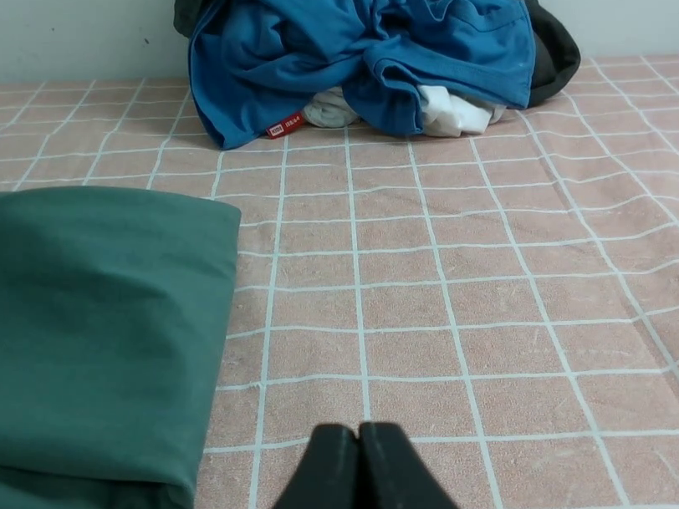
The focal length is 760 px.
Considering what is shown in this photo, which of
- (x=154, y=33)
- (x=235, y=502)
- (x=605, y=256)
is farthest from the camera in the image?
(x=154, y=33)

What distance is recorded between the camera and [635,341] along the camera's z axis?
384 millimetres

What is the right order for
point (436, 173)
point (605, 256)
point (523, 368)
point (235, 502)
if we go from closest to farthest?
point (235, 502) < point (523, 368) < point (605, 256) < point (436, 173)

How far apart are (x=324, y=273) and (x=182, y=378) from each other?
139 millimetres

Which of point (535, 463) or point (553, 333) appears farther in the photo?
point (553, 333)

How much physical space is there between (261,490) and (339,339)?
10.5 centimetres

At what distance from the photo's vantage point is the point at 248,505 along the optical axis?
301mm

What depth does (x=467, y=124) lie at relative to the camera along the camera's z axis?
0.594 m

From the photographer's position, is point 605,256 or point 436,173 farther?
point 436,173

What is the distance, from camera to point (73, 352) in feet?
1.140

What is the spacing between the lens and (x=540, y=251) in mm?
460

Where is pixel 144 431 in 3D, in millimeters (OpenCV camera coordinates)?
(-79, 72, 304)

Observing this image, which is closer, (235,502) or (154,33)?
(235,502)

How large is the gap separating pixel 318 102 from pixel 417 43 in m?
0.091

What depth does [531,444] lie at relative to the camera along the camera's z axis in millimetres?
327

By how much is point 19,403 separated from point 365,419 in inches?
5.90

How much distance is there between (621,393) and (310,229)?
222 millimetres

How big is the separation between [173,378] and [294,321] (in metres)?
0.094

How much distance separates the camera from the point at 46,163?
61.1cm

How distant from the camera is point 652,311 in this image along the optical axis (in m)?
0.405

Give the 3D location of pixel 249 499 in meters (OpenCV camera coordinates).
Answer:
(-0.036, 0.099, 0.304)

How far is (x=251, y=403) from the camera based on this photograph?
35.5 cm

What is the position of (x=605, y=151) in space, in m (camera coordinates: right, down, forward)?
(0.200, -0.077, 0.576)
